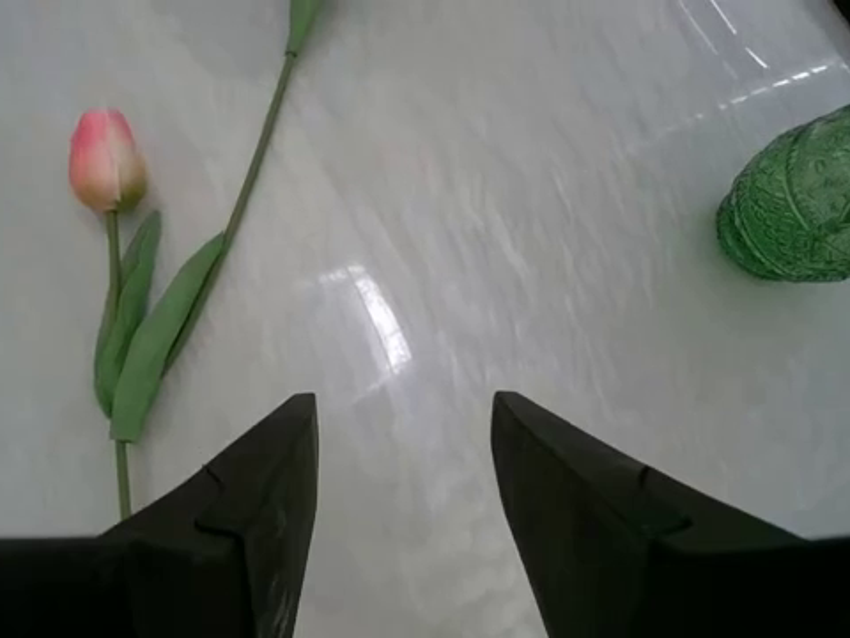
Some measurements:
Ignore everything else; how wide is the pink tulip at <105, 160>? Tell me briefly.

Edge to edge, the pink tulip at <105, 160> spans 0.030 m.

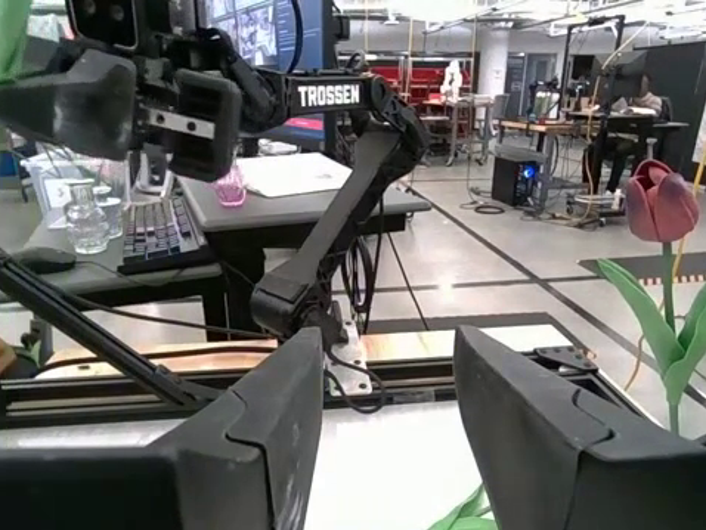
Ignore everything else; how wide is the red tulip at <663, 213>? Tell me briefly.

Edge to edge, the red tulip at <663, 213> spans 0.043 m.

